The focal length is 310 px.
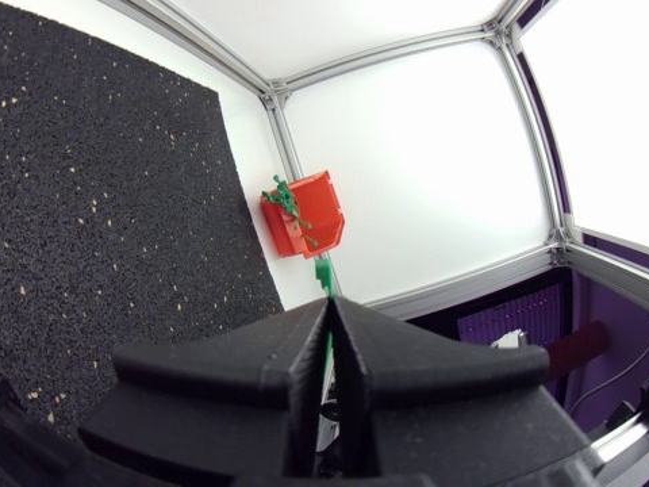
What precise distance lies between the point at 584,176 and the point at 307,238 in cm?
76.0

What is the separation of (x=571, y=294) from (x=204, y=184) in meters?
3.243

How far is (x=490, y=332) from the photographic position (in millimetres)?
2567

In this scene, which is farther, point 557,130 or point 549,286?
point 549,286

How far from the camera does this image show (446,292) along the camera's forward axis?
847 mm

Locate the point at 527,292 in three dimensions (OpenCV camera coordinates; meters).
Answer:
(1.899, 0.499, 2.401)

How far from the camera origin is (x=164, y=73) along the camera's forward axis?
13.05 inches

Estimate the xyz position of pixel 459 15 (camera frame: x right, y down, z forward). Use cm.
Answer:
(37.2, -61.9, 61.0)

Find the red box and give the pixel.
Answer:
(308, 215)

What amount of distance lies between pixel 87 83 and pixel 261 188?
0.458 metres

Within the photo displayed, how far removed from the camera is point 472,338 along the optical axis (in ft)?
8.552

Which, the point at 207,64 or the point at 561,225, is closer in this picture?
the point at 207,64

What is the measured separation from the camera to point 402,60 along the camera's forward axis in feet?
2.513

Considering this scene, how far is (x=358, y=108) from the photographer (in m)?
0.821

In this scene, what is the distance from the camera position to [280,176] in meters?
0.805

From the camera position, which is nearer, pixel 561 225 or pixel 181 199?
pixel 181 199

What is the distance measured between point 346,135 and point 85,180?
748mm

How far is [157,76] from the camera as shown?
1.033ft

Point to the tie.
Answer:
(325, 276)
